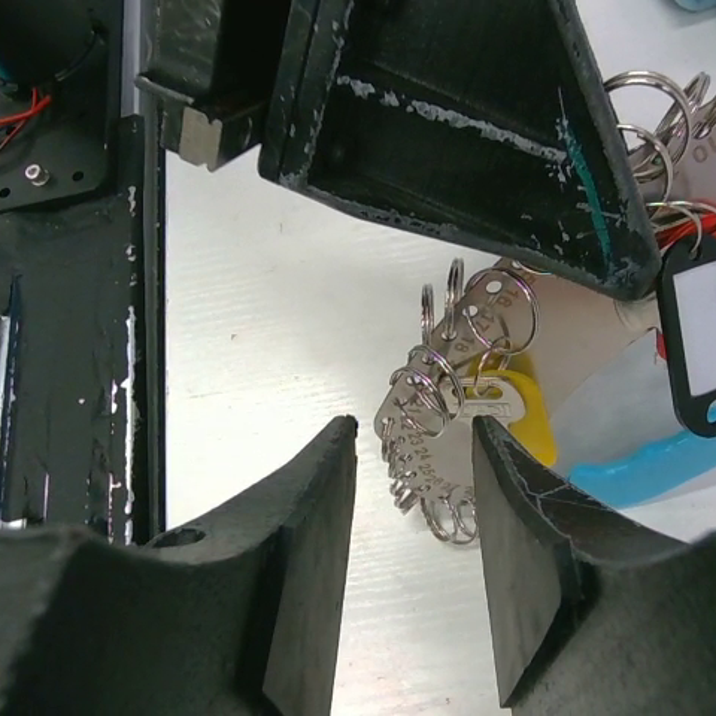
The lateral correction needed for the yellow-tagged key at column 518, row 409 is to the right.
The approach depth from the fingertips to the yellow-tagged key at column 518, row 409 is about 1.0 cm.
